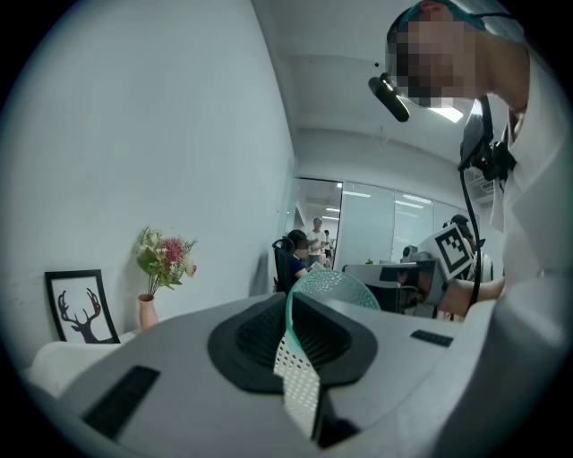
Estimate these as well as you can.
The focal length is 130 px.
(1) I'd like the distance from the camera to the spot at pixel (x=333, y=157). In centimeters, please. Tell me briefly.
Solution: Maybe 238.3 centimetres.
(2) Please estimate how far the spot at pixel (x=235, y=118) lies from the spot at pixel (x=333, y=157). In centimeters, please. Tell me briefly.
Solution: My estimate is 231.1 centimetres.
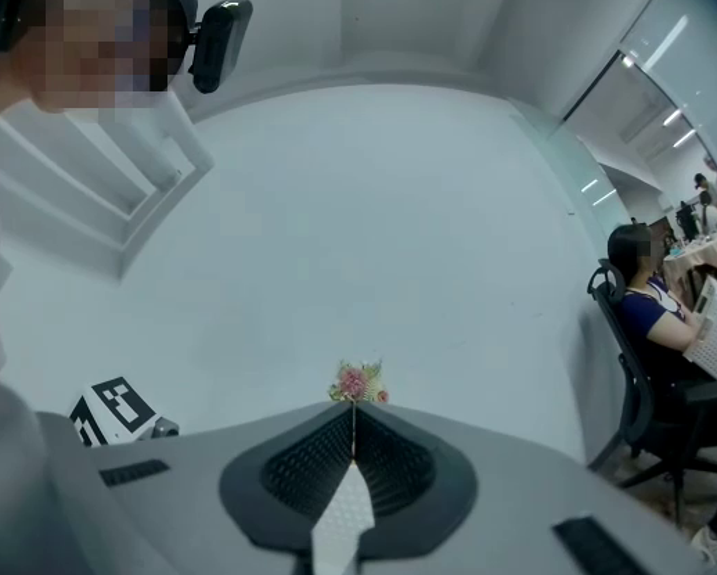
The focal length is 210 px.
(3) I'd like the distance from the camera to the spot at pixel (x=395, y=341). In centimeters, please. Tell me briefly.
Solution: Maybe 61.4 centimetres.
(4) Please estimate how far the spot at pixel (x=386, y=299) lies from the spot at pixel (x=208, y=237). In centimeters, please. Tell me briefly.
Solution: My estimate is 67.7 centimetres.
